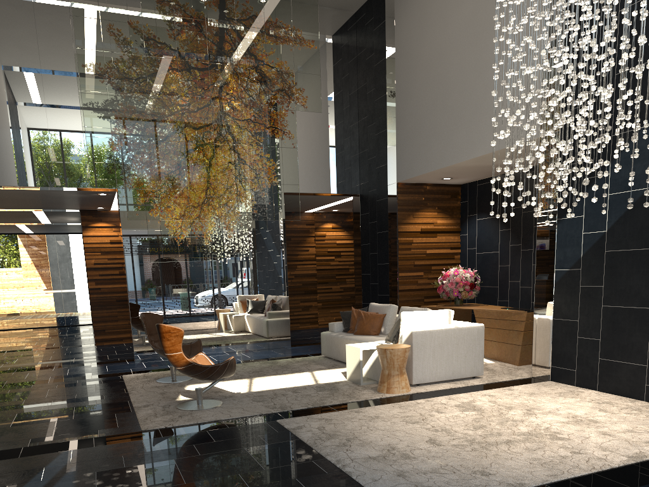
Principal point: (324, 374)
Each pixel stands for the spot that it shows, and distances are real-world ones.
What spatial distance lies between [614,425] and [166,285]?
719 centimetres

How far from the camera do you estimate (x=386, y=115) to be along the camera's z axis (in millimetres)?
9213

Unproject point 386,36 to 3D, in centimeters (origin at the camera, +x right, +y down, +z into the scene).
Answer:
(102, -556, 898)

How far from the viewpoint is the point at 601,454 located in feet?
12.9

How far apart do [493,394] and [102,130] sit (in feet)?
21.1

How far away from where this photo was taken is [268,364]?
841cm

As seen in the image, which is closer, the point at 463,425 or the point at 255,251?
the point at 463,425

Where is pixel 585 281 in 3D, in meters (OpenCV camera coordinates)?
(2.81, -1.00, 5.88)

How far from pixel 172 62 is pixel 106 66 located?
3.02 ft

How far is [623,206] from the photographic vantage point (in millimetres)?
5380

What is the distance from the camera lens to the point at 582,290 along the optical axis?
5.93 meters

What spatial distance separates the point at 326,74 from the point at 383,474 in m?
8.57

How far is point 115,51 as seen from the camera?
7632mm

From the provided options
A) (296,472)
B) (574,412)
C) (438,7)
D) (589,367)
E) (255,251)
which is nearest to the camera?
(296,472)

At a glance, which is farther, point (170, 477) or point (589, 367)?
point (589, 367)

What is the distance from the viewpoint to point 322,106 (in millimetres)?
9845

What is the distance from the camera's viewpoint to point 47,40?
8.07 metres

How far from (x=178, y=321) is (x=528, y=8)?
6.96 meters

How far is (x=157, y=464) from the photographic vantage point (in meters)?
4.10

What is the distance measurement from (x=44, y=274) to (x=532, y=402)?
1566cm

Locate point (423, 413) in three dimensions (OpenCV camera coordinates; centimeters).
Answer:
(95, 37, 522)

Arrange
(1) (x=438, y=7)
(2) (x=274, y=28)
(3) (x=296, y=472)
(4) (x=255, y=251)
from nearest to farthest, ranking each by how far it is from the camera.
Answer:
(3) (x=296, y=472), (1) (x=438, y=7), (2) (x=274, y=28), (4) (x=255, y=251)

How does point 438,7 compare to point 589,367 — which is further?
point 438,7
